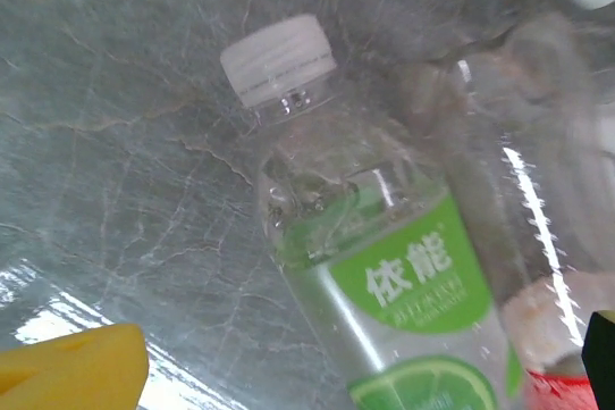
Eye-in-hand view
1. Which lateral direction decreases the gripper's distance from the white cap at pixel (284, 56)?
Left.
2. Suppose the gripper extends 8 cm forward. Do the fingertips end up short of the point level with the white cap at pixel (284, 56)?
No.
